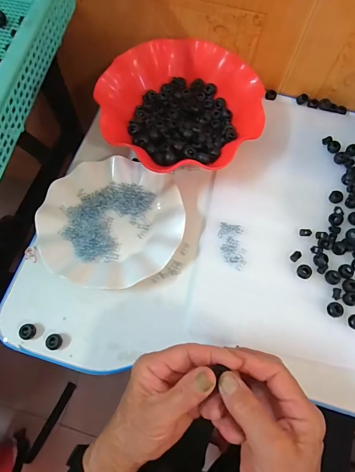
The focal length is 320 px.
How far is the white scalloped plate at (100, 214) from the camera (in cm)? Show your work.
Edges: (35, 222), (185, 222)
Actual size ≈ 19.3 cm
Apparent size = 185 - 35 = 150 px
Distance from the camera = focal length × actual size / apparent size = 320 × 19.3 / 150 = 41.2 cm
